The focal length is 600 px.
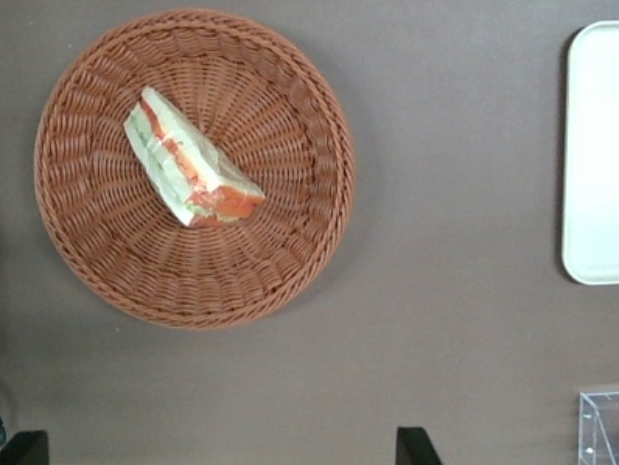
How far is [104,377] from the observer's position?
0.635 meters

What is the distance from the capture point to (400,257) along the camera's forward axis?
2.033 feet

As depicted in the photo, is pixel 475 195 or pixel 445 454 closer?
pixel 475 195

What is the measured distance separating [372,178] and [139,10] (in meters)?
0.282

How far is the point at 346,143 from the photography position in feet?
1.817

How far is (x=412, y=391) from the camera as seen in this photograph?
0.643 meters

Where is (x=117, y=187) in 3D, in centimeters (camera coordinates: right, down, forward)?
(-18.9, -4.5, 59.0)

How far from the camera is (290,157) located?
0.587 metres

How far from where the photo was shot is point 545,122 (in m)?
0.598

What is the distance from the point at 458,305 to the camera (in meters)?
0.628

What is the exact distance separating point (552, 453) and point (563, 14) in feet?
1.501

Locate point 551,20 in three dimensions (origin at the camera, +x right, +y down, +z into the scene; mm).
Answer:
(239, -209, 582)

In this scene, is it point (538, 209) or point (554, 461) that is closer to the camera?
point (538, 209)

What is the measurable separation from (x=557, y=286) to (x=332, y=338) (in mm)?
239

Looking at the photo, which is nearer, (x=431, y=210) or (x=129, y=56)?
(x=129, y=56)

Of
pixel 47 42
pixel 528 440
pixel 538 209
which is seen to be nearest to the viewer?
pixel 47 42

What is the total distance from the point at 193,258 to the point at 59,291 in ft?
0.476

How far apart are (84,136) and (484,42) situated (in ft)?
1.308

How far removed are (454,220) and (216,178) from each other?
0.811 ft

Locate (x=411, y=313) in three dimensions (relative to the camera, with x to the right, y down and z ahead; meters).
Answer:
(0.105, 0.083, 0.629)

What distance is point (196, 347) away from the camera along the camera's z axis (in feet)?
2.073

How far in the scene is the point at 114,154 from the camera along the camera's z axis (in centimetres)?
58.4

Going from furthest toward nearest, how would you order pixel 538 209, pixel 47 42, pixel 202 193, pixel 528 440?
pixel 528 440 > pixel 538 209 > pixel 47 42 > pixel 202 193
